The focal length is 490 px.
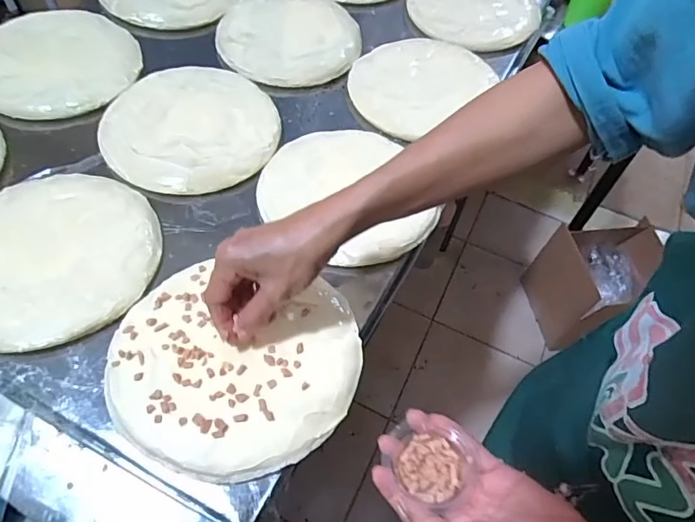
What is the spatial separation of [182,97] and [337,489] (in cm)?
87.4

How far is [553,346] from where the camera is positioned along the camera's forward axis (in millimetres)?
1265

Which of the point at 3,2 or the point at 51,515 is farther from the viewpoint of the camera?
the point at 3,2

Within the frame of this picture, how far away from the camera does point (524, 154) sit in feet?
1.142

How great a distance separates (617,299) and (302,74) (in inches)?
39.04

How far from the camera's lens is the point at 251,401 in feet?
1.286

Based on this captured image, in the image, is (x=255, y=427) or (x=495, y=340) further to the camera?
(x=495, y=340)

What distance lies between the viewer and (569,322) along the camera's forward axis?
125.7 cm

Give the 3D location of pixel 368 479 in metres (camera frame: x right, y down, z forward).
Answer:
(0.047, 0.491, 1.089)

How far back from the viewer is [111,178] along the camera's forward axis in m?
0.541

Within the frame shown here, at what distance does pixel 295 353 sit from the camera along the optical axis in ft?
1.388

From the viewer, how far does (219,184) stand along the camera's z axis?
0.543 metres

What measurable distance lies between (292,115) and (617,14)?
41.1 cm

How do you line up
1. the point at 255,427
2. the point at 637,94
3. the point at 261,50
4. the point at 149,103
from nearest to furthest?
the point at 637,94 < the point at 255,427 < the point at 149,103 < the point at 261,50

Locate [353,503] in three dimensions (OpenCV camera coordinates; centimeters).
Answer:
(1.2, 53.3, 107.0)

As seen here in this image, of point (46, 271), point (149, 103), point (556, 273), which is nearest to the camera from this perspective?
point (46, 271)

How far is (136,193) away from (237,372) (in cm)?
24.5

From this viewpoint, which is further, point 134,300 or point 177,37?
point 177,37

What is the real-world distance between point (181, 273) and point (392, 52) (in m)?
0.436

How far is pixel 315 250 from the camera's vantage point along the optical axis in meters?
0.352

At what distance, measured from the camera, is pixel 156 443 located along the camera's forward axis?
0.368 meters

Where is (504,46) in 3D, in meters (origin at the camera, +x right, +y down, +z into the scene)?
(0.231, -0.317, 0.717)

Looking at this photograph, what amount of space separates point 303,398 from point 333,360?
0.138 feet
